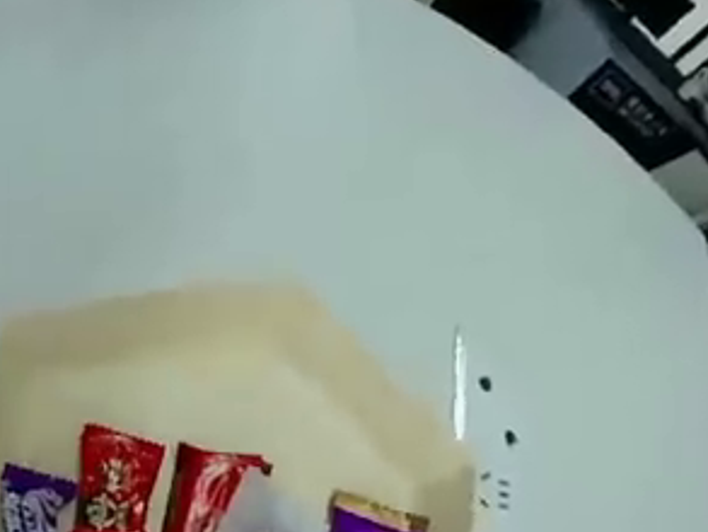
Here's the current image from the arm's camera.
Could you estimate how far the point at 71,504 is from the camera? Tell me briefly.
Approximately 0.137 metres.

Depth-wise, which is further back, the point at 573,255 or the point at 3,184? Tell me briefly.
The point at 573,255, by depth.

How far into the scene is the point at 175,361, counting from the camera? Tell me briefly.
Roughly 0.191 metres.

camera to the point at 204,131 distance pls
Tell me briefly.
Depth: 0.274 metres.

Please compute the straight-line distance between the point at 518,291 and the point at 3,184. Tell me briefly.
0.316 metres or so.

